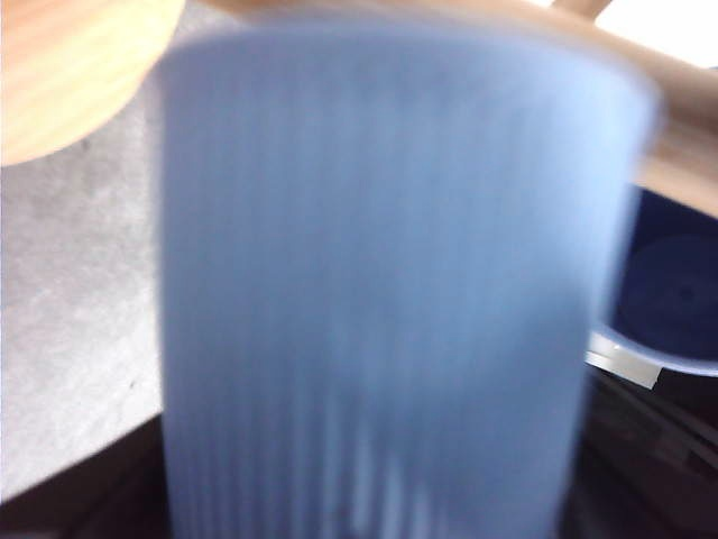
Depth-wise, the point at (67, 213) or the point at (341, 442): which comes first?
The point at (341, 442).
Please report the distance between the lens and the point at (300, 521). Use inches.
3 inches.
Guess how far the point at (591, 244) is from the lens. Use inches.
3 inches.
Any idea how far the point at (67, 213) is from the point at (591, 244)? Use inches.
8 inches.
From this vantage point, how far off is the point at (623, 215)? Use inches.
3 inches.
